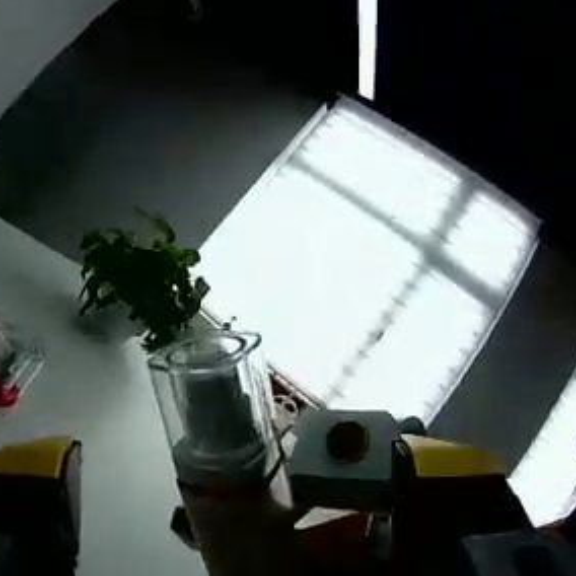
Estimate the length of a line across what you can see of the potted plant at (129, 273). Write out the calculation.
Actual size ~ 34.5 cm
Edge pixels: (84, 256), (201, 302)
Size in the image = sqrt((201 - 84)**2 + (302 - 256)**2) = 126 px
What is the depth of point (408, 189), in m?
2.662
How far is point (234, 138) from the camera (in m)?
2.955
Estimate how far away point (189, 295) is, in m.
1.143
